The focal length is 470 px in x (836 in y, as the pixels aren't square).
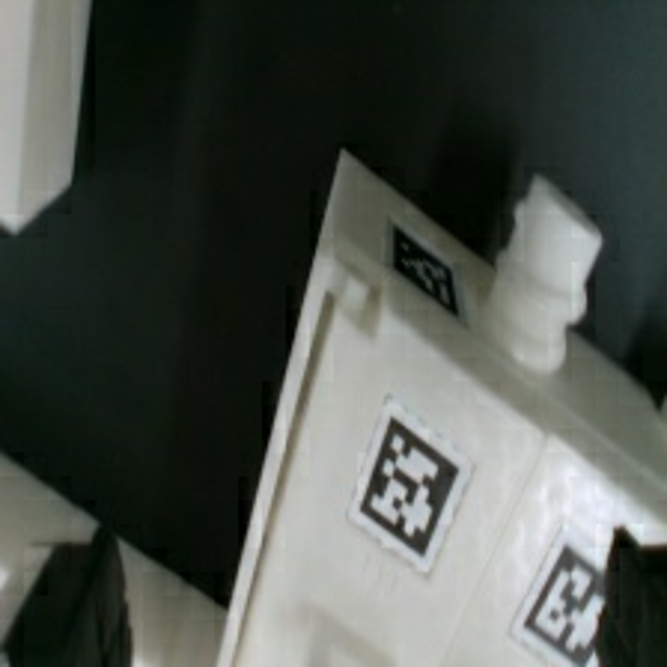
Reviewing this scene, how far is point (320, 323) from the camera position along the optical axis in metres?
0.118

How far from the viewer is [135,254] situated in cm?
18.1

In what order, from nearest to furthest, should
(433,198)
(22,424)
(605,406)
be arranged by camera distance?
(605,406)
(433,198)
(22,424)

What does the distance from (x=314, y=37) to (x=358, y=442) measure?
3.08 inches

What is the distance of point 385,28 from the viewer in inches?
5.97

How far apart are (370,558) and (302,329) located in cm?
4.3

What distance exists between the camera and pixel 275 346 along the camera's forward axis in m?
0.184

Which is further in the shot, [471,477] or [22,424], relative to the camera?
[22,424]

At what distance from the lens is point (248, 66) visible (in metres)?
0.159

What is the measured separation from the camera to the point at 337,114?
16.0 cm

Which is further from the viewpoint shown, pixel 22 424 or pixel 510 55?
pixel 22 424

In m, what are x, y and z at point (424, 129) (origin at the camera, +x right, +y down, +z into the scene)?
(0.029, -0.038, 0.158)

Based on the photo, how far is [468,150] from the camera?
158 mm

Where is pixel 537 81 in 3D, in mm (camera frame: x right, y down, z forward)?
(64, -44, 151)

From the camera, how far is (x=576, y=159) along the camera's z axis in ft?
0.510

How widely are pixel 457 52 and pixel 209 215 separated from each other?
9.2cm

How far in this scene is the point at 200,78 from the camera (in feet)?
0.531

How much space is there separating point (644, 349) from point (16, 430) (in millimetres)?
257

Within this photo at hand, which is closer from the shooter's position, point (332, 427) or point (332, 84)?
point (332, 427)

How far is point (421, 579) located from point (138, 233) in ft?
0.409

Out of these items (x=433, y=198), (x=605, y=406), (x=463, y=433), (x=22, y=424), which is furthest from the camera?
(x=22, y=424)

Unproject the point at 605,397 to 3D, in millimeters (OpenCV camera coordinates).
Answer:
(82, 12, 146)
